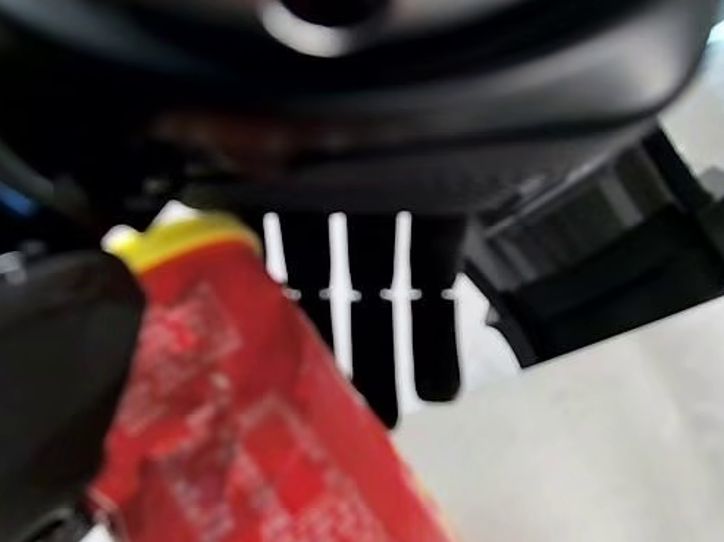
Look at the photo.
The image puts the spot at pixel x=570, y=456 at a depth of 25 cm.
Seen from the camera, the spot at pixel x=721, y=535 lies at a depth of 15 cm.
The distance from the camera to the spot at pixel x=695, y=318 comes out to 28 cm.
The straight-line distance between the spot at pixel x=721, y=535 and the spot at pixel x=570, y=456 is 10 cm.
The range from the camera to the spot at pixel x=201, y=457 is 10 cm.
The spot at pixel x=639, y=334 has a depth from the camera of 31 cm.
The spot at pixel x=59, y=382 appears at a camera distance of 6 cm.
